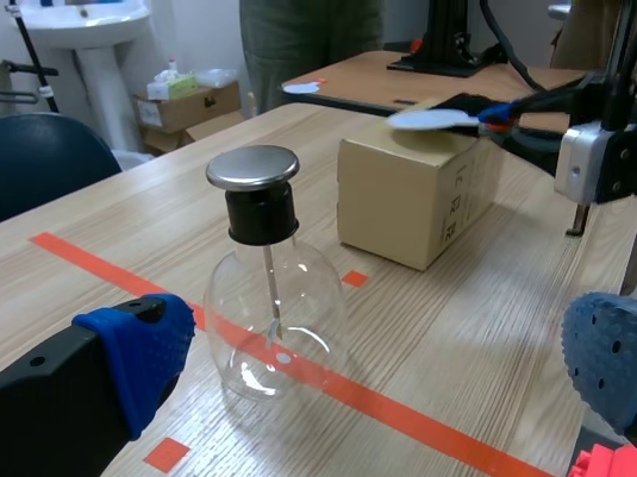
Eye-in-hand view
I want to know how far the box at x=413, y=187 is from the camera.
The depth is 38.9 cm.
Can I get the width of the box at x=413, y=187?
I'd put it at 11.7 cm.
